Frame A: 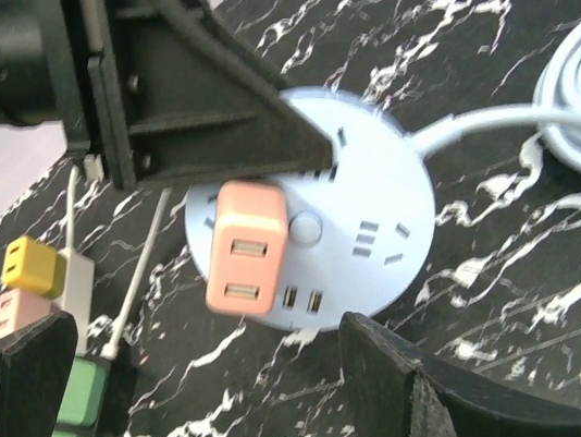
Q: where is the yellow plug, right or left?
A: Left
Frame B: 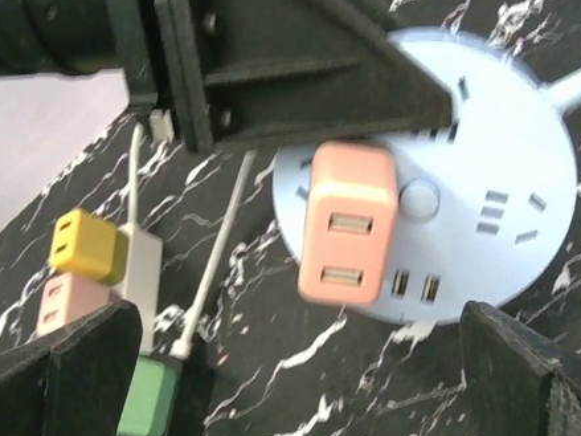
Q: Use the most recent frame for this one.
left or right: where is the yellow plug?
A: Left
